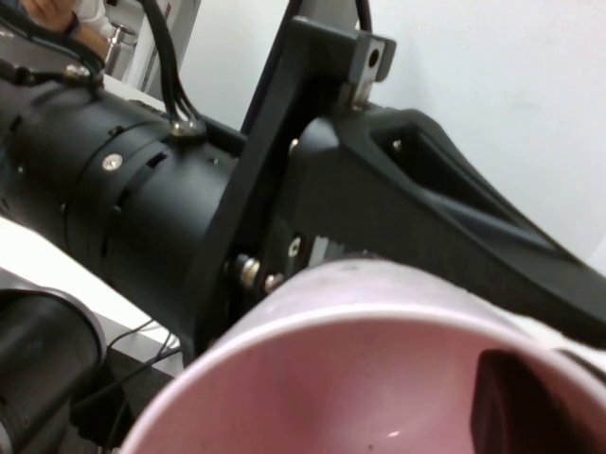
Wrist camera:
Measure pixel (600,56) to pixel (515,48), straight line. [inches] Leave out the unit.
3.8
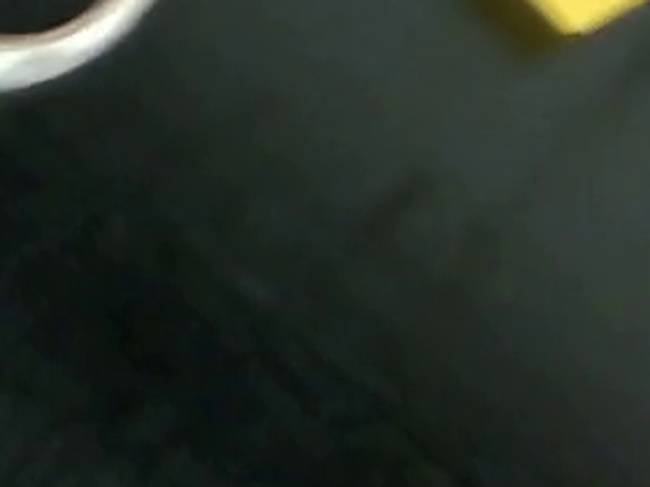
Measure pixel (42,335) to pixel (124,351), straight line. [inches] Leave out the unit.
0.8
